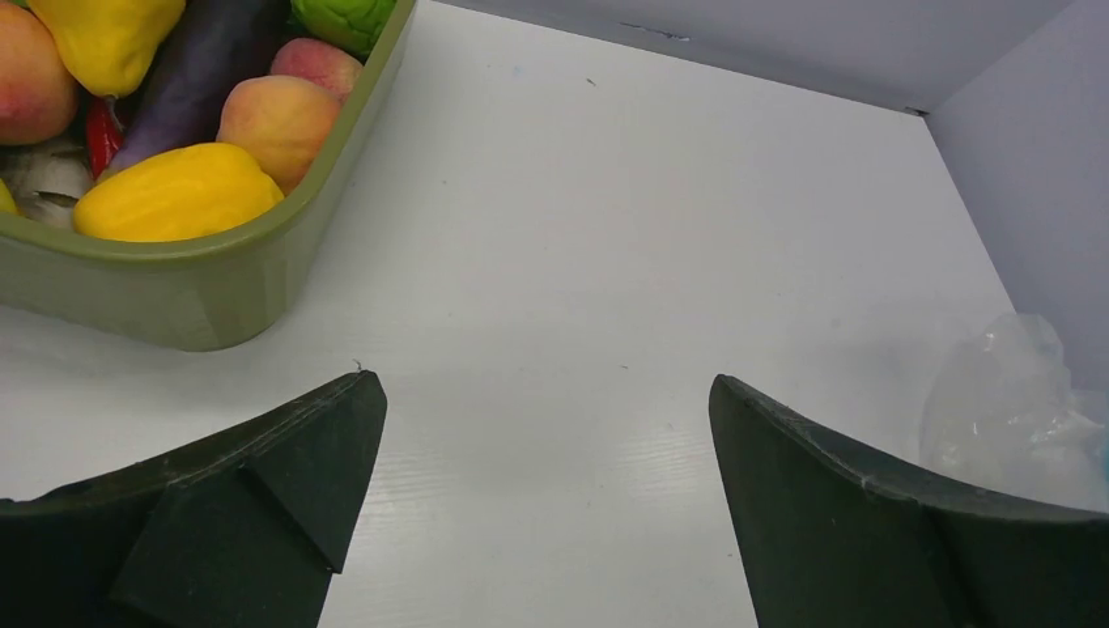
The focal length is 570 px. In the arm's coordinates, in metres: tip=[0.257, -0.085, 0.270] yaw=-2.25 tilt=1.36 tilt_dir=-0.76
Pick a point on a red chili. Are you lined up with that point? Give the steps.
Red chili: at (102, 124)
Where the gripper would land if it went straight down: (414, 512)
Offset right in the picture ≈ -0.213 m
Offset up in the picture ≈ 0.193 m
Picture right, in the arm's axes = (cos(yaw), sin(yaw)) = (cos(-2.25), sin(-2.25)) = (-0.628, -0.778)
Picture up, in the arm's axes = (-sin(yaw), cos(yaw)) = (0.778, -0.628)
Move = offset right · picture right + offset up · picture up = -0.213 · (-0.628, -0.778) + 0.193 · (0.778, -0.628) = (0.284, 0.045) m
Target = tip + move = (0.257, -0.085) + (0.284, 0.045) = (0.541, -0.040) m
Length of the move = √(0.284² + 0.045²) = 0.288 m
Lined up (within 0.02 m)? 0.288 ≥ 0.02, so no
